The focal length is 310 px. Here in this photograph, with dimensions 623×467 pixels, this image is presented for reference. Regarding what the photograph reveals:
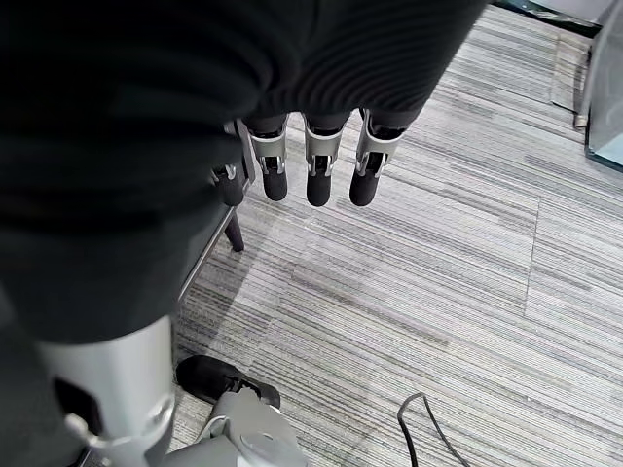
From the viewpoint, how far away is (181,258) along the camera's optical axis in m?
0.066

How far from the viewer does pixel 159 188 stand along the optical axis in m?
0.053

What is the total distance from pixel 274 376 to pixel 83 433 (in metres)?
0.508

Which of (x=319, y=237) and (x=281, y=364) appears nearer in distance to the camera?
(x=281, y=364)

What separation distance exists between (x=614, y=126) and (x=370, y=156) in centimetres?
91.1

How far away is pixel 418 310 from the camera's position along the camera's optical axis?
599 millimetres

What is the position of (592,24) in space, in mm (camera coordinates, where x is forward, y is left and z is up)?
(888, -883, 673)

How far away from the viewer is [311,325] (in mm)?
584

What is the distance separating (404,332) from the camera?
58.3 centimetres

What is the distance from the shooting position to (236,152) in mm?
71

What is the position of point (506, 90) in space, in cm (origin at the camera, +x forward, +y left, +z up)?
(83.0, -56.5, 42.8)

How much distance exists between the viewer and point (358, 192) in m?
0.181

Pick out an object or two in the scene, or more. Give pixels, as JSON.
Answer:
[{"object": "grey striped floor", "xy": [466, 272]}]

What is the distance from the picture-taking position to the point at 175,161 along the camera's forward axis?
0.175 feet

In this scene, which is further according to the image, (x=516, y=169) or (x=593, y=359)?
(x=516, y=169)

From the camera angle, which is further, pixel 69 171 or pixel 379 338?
pixel 379 338

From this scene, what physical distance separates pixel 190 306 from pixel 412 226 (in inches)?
19.37

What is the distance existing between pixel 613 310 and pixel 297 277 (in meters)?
0.637
